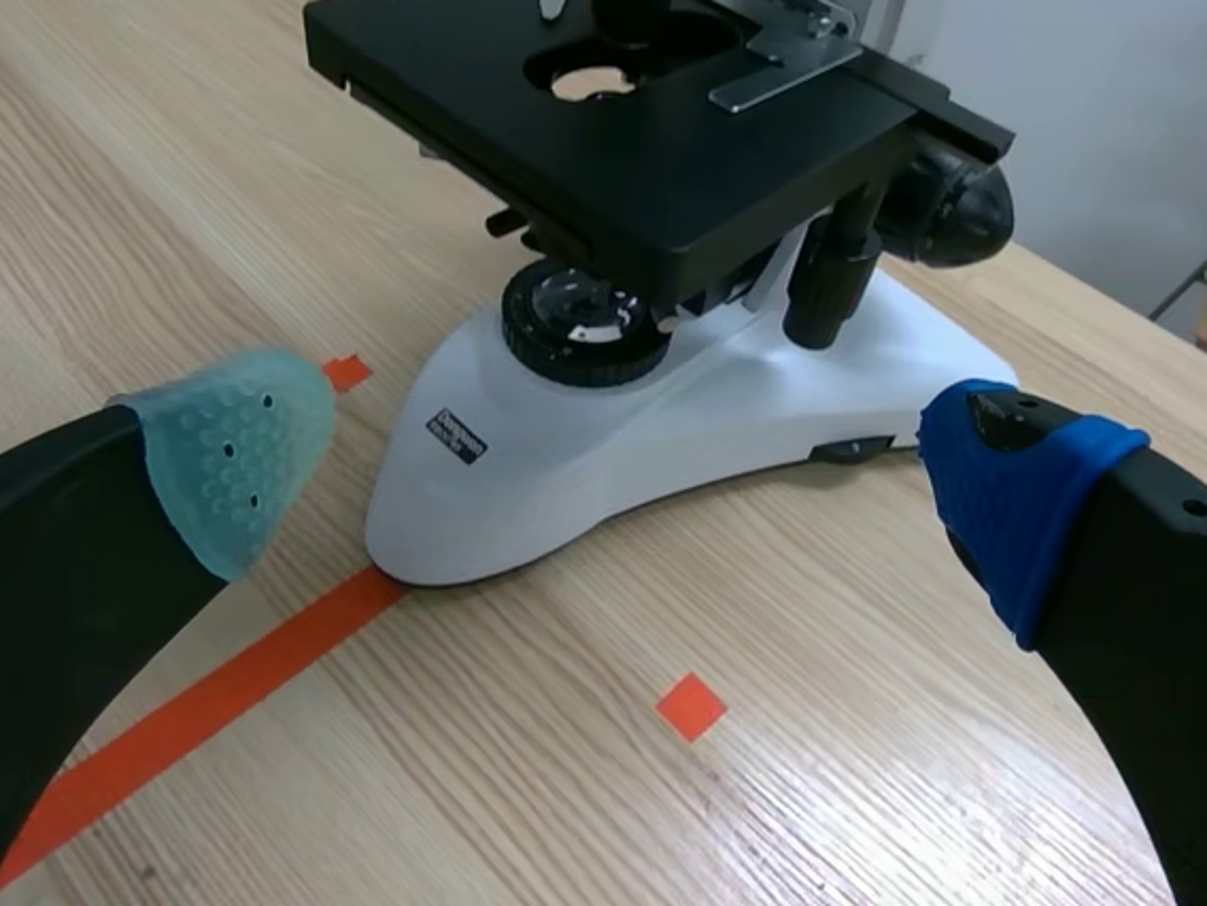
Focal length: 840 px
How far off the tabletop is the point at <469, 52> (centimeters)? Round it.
19 cm.
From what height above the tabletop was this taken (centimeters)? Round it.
29 cm.
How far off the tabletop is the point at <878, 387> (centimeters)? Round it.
5 cm.
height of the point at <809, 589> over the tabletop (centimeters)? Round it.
0 cm.
